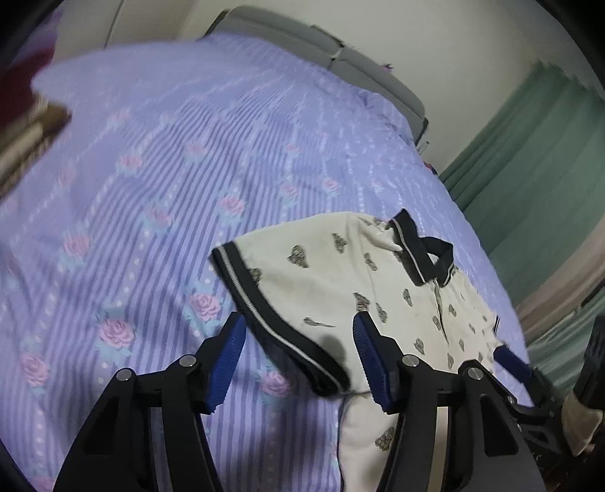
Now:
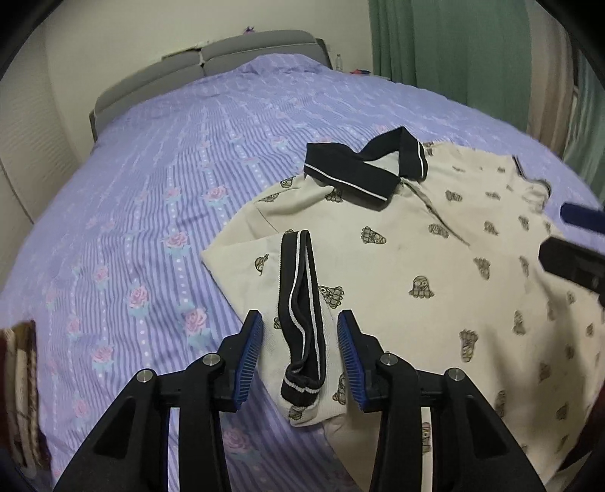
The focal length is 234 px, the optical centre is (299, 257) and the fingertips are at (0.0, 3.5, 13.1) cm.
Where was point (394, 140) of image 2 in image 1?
[442, 249]
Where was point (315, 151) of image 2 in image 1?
[404, 218]
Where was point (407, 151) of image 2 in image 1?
[444, 263]
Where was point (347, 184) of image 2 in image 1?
[410, 255]
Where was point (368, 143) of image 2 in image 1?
[426, 237]
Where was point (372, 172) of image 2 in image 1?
[426, 260]
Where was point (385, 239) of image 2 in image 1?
[412, 304]
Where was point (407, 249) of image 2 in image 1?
[419, 319]
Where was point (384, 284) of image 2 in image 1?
[404, 329]
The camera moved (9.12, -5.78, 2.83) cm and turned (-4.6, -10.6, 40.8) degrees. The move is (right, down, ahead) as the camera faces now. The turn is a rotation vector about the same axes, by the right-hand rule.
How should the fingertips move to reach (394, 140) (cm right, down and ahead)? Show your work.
In image 1: (442, 249)
Lens distortion: too large to triangulate
Depth ≈ 25.4 cm
Right of the camera ≈ 12.1 cm
Down from the camera ≈ -15.0 cm
Offset = (right, down, depth) - fingertips = (12.1, -15.0, 25.4) - (0.0, 3.5, 13.1) = (12.1, -18.5, 12.3) cm
Would closing now pinch that exact spot? no
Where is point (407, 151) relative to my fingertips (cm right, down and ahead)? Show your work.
In image 1: (444, 263)
Lens distortion: too large to triangulate
Depth ≈ 24.3 cm
Right of the camera ≈ 13.1 cm
Down from the camera ≈ -12.9 cm
Offset = (right, down, depth) - fingertips = (13.1, -12.9, 24.3) - (0.0, 3.5, 13.1) = (13.1, -16.4, 11.2) cm
Would closing now pinch that exact spot? no
